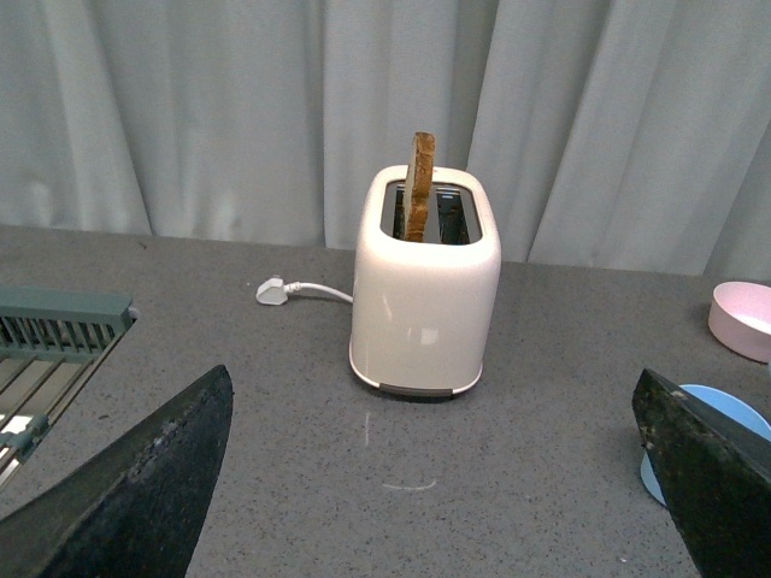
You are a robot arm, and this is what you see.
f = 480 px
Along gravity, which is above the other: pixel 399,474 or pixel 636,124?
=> Of pixel 399,474 and pixel 636,124, pixel 636,124 is higher.
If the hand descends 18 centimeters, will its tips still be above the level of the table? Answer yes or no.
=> yes
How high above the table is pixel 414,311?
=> Relative to the table, the height of pixel 414,311 is 11.2 centimeters.
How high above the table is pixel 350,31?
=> Pixel 350,31 is 29.3 centimeters above the table.
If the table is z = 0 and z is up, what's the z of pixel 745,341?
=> Relative to the table, the height of pixel 745,341 is 2.2 centimeters.
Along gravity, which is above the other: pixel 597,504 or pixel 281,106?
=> Of pixel 597,504 and pixel 281,106, pixel 281,106 is higher.
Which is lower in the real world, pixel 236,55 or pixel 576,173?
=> Of pixel 236,55 and pixel 576,173, pixel 576,173 is lower.
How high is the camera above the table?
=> The camera is 34.9 centimeters above the table.
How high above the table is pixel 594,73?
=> Measured up from the table, pixel 594,73 is at 26.9 centimeters.
